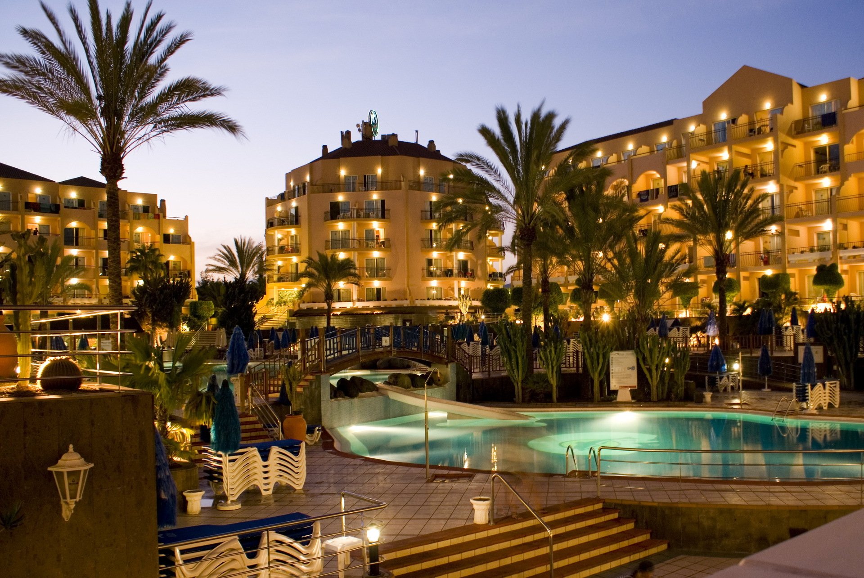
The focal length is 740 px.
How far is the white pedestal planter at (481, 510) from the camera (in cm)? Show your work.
Edge pixels: (480, 496), (480, 524)
Real span ~ 37.5 cm
Span in the image = 524 - 496 = 28 px
Depth = focal length * real span / span in the image = 740 * 37.5 / 28 = 991.1 cm
